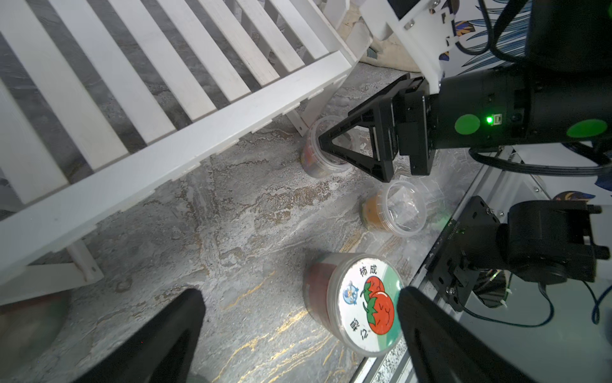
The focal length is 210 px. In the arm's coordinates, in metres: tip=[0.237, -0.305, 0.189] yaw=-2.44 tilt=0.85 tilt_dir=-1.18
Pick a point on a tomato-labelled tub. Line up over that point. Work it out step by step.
Tomato-labelled tub: pixel (367, 305)
Where the gripper would land: (252, 274)
Offset right in the picture ≈ 0.099 m
Offset up in the picture ≈ -0.024 m
Picture right, in the arm's axes = (cos(yaw), sin(yaw)) = (cos(-2.44), sin(-2.44)) = (-0.764, -0.645)
Picture up, in the arm's axes = (-sin(yaw), cos(yaw)) = (0.645, -0.764)
Move = offset right × picture right + offset up × picture up = 0.099 × (-0.764, -0.645) + (-0.024) × (0.645, -0.764) = (-0.091, -0.046) m
Target = tip + move = (0.237, -0.305) + (-0.091, -0.046) = (0.146, -0.351) m
Distance to move = √((-0.091)² + (-0.046)²) = 0.102 m
Lined up before moving (within 0.02 m)? 0.102 ≥ 0.02, so no
